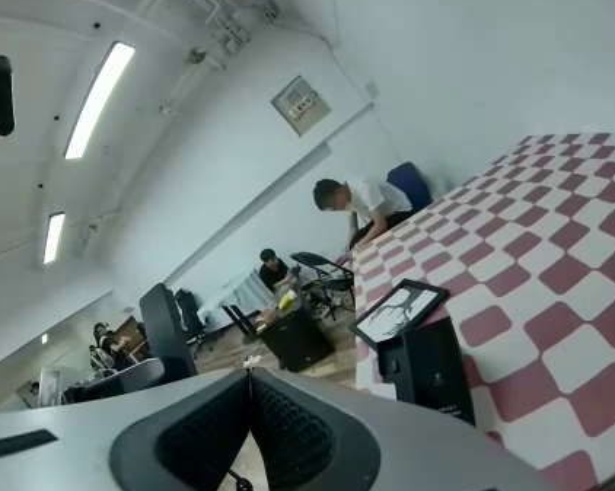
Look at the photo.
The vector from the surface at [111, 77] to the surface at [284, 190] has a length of 7.0ft.
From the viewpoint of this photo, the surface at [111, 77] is 3.5ft away.
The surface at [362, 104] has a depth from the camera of 7.2ft.
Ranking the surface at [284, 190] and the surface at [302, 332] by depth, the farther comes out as the surface at [284, 190].
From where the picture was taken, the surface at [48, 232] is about 5.2ft away.
